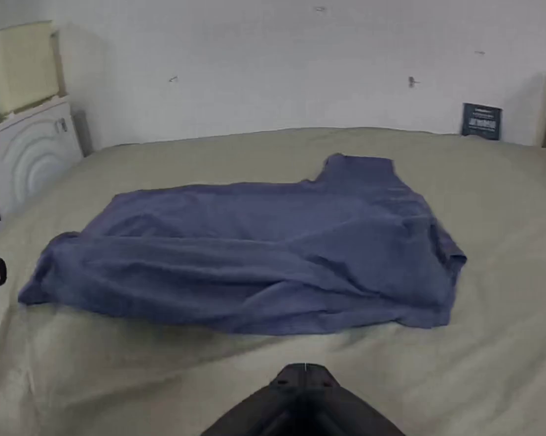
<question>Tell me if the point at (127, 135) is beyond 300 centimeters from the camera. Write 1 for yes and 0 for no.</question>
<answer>0</answer>
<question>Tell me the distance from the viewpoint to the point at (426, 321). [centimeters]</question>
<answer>23.0 centimeters</answer>
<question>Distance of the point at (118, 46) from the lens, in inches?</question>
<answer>42.4 inches</answer>
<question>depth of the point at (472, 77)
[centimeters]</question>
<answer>80.5 centimeters</answer>
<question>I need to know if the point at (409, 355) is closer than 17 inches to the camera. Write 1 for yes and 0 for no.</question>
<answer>1</answer>
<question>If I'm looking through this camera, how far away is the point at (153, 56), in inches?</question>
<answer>42.4 inches</answer>
